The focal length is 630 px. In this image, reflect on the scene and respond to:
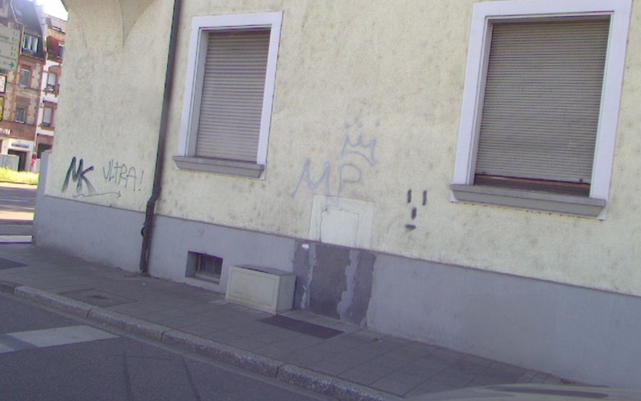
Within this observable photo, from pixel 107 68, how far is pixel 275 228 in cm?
395

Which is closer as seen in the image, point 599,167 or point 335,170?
point 599,167

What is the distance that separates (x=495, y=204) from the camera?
6.60m

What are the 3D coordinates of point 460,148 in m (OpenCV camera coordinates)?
(1.51, -0.54, 6.89)

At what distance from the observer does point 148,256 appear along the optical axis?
29.2 ft

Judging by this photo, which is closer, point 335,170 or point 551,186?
point 551,186

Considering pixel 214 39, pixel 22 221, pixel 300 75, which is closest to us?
pixel 300 75

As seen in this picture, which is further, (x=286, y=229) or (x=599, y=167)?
(x=286, y=229)

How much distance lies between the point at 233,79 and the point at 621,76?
4803mm

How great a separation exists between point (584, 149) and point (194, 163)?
15.9ft

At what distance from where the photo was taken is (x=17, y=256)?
936cm

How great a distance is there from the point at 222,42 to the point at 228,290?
10.9ft

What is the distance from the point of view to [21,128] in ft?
210

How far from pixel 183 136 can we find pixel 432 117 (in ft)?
12.0

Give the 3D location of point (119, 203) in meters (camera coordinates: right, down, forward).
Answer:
(-3.03, 0.04, 9.42)

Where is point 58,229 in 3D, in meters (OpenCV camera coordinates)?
(-4.19, 0.44, 9.96)

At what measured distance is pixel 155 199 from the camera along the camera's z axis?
8.88m

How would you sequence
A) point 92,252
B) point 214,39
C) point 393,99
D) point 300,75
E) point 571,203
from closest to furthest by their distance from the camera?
point 571,203
point 393,99
point 300,75
point 214,39
point 92,252

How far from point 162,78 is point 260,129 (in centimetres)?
192

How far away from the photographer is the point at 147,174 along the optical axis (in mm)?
9156

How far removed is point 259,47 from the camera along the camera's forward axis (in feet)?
27.8

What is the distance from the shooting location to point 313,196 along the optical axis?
777 cm

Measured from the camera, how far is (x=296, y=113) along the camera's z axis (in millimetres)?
7936
